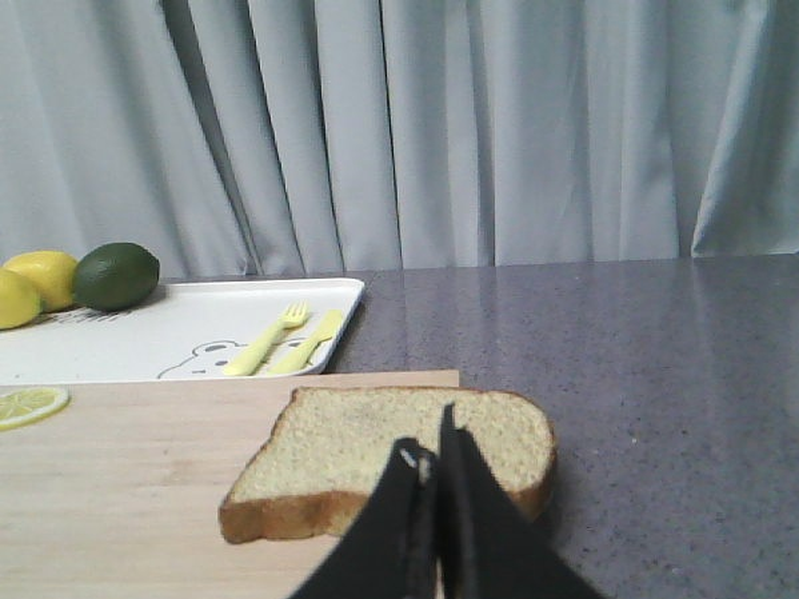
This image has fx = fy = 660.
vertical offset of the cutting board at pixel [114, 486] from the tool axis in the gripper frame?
The gripper should go 12.6 cm down.
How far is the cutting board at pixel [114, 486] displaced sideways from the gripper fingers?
Something like 15.6 cm left.
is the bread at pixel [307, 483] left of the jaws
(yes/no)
yes
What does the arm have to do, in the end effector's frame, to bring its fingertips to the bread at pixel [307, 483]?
The gripper should go 5.4 cm left, 10.1 cm down and 14.0 cm forward.
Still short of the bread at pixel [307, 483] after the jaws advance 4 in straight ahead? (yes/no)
yes
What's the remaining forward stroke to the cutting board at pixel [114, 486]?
Something like 17.4 cm.
